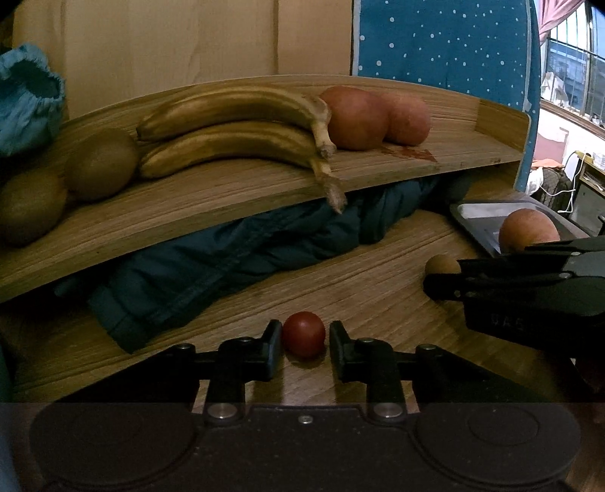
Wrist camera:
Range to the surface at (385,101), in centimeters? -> About 23.9 cm.
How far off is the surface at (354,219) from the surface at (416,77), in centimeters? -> About 28.3 cm.
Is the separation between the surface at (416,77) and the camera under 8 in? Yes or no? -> No.
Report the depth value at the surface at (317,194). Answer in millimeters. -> About 194 mm.
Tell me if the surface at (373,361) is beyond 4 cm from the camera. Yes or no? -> Yes.
